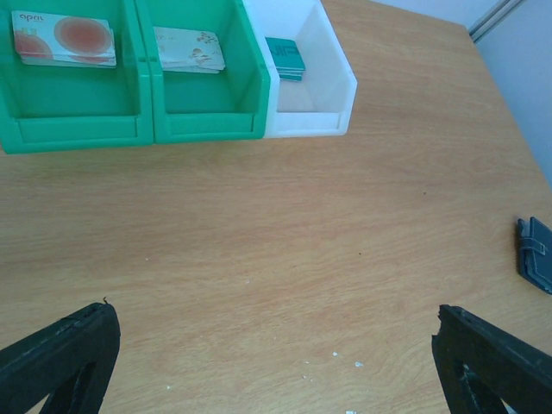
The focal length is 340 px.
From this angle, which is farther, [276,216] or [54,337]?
[276,216]

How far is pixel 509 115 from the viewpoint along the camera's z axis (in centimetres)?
69.4

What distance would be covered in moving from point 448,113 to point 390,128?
0.538ft

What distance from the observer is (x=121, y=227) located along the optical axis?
1.033 ft

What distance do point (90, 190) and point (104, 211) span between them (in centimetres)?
2.6

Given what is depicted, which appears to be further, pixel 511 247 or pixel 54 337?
pixel 511 247

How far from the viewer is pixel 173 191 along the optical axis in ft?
1.14

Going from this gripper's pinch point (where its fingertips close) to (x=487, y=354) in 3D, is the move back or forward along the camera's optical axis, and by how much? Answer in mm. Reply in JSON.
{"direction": "back", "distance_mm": 25}

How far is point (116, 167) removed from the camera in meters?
0.34

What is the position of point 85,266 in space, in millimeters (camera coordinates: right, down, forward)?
(-163, 54, 291)

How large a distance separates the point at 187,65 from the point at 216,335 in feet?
1.00

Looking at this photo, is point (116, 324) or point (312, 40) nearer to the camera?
point (116, 324)

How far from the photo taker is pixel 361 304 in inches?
15.06

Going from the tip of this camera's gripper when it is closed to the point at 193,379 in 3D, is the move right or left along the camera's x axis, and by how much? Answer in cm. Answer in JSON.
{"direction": "left", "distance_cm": 6.9}

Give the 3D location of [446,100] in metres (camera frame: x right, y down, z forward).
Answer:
(0.322, -0.193, 0.623)

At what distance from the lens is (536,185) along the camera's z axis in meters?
0.62

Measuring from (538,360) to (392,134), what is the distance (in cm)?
49.7

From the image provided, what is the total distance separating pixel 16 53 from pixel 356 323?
449 millimetres

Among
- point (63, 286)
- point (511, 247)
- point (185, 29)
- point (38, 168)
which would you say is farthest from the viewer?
point (511, 247)

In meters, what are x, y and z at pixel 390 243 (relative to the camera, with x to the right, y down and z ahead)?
(0.150, 0.050, 0.432)

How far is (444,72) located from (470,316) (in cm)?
71.4

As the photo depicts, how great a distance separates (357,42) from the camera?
58.7 centimetres

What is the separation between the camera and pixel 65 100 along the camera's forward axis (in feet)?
1.12

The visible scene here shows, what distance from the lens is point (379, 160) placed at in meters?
0.49

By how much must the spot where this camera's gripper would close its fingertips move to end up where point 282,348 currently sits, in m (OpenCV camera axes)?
(0.008, 0.107, 0.234)

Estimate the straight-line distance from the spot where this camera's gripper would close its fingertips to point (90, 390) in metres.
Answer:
0.05

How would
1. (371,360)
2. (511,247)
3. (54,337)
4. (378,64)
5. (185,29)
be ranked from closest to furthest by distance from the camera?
1. (54,337)
2. (371,360)
3. (185,29)
4. (511,247)
5. (378,64)
